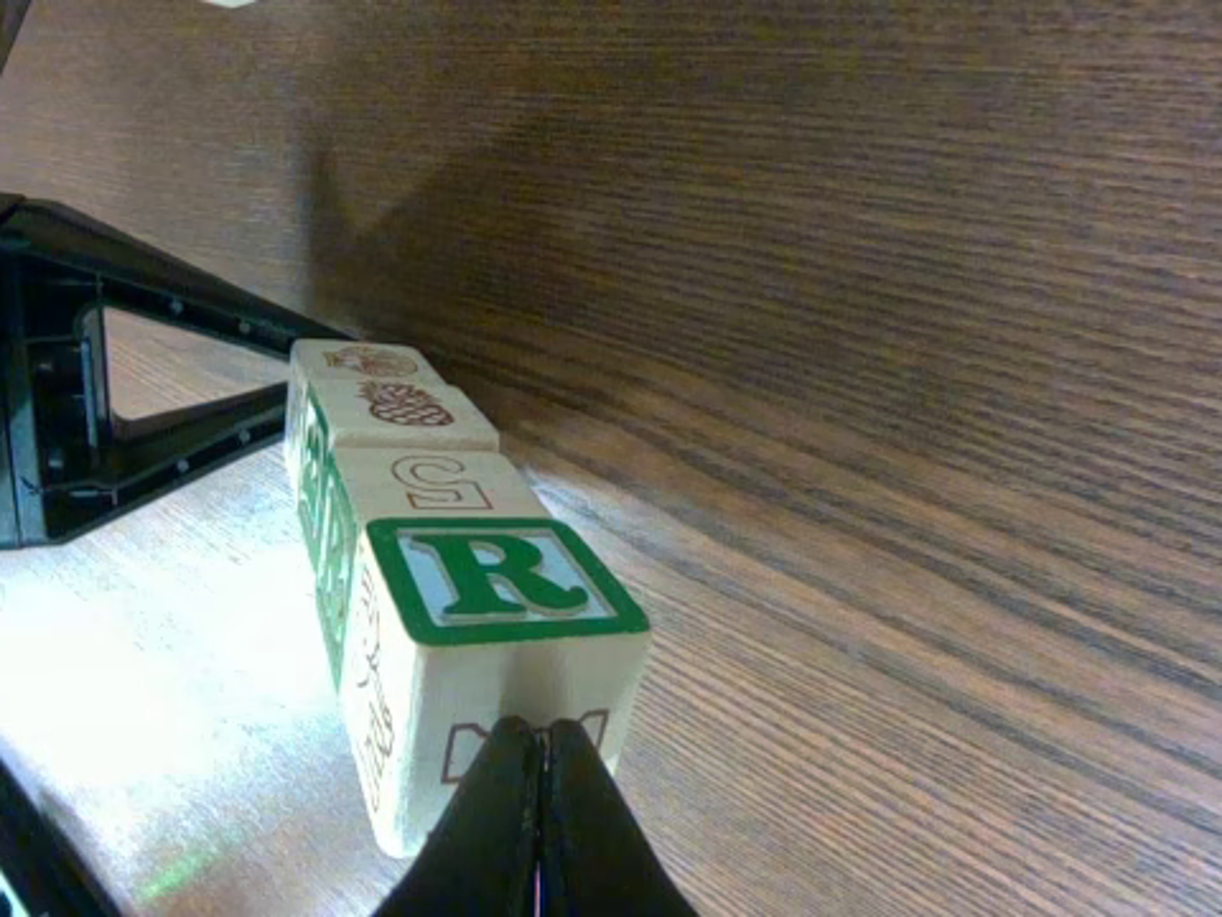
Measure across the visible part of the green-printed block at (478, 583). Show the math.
Real size ~ 2.9 cm
Edge pixels: (385, 583), (617, 583)
Size in the image = 617 - 385 = 232 px
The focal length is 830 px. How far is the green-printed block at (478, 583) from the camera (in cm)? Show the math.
Distance from the camera = focal length * real size / size in the image = 830 * 2.9 / 232 = 10.4 cm
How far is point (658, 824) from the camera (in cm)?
17.5
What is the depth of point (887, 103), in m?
0.126
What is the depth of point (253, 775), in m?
0.287
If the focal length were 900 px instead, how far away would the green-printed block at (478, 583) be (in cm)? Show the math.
Distance from the camera = focal length * real size / size in the image = 900 * 2.9 / 232 = 11.2 cm
